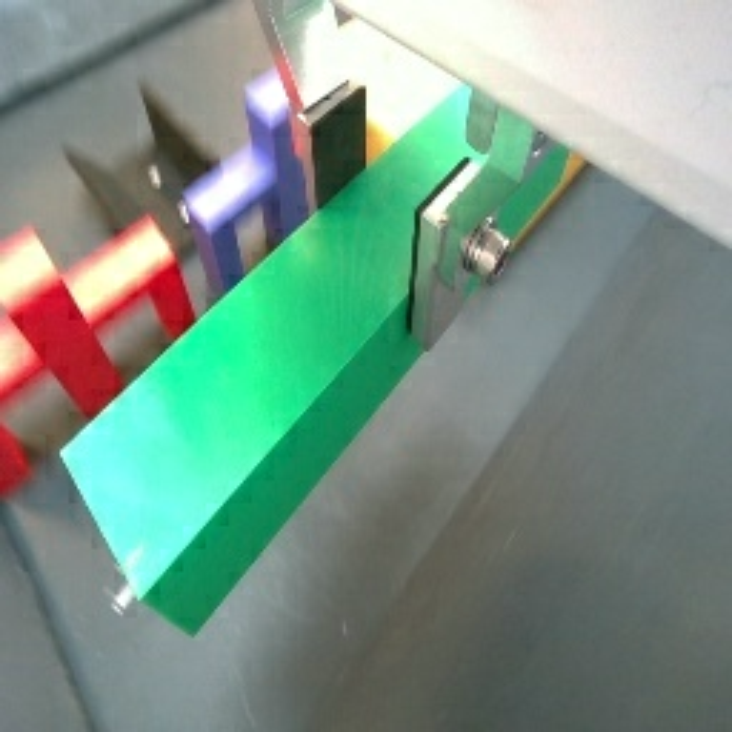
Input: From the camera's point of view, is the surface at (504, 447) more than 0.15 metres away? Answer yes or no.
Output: yes
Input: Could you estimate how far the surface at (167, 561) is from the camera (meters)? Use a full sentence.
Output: The z-distance from the camera to the surface at (167, 561) is 0.095 metres.
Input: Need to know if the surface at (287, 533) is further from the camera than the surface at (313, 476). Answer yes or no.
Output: yes
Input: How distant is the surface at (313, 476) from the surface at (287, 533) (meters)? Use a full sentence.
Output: As the crow flies, the surface at (287, 533) to the surface at (313, 476) is 0.186 metres.
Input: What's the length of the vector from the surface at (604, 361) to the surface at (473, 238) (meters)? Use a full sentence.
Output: The direct distance between the surface at (604, 361) and the surface at (473, 238) works out to 0.248 metres.
